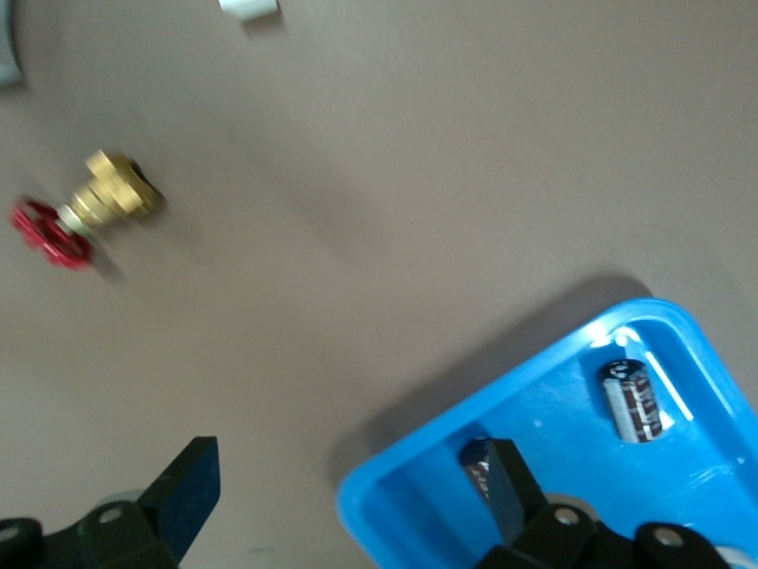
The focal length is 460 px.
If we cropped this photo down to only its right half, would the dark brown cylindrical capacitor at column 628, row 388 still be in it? yes
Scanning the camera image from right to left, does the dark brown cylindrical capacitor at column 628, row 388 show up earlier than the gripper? yes
